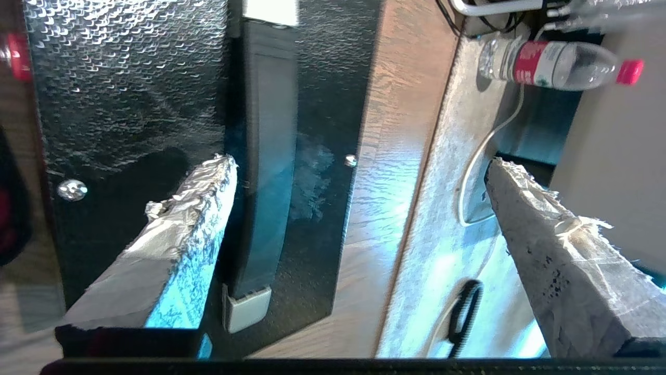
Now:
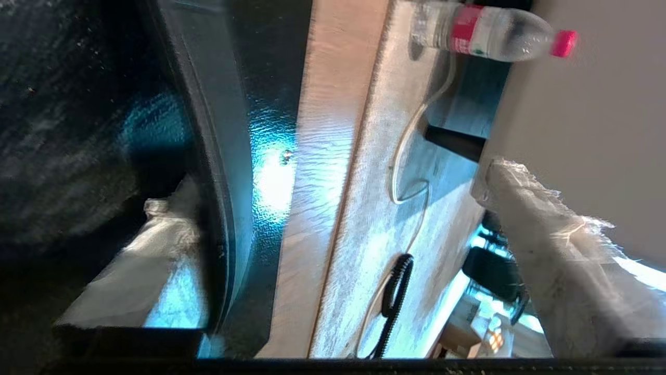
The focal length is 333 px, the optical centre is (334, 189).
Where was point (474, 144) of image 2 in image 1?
[545, 170]
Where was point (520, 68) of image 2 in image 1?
[590, 97]
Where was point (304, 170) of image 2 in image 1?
[377, 183]
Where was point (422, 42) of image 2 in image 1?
[489, 76]
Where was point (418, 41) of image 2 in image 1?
[485, 74]
